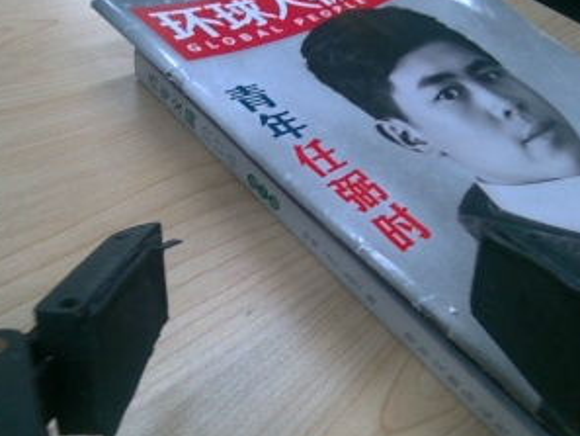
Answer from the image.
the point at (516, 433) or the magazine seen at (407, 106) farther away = the magazine seen at (407, 106)
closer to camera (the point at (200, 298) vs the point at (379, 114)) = the point at (200, 298)
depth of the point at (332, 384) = 146 millimetres
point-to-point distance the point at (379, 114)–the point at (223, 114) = 68 millimetres
